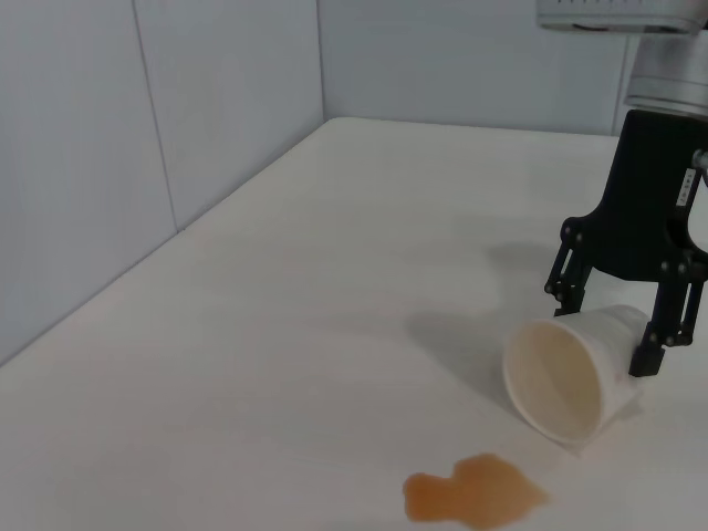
Question: Is the cup's width under 2.4 inches? Reply YES or NO.
Answer: NO.

Question: Estimate depth: the cup. Measure in inches. Number only.
Answer: 16.6

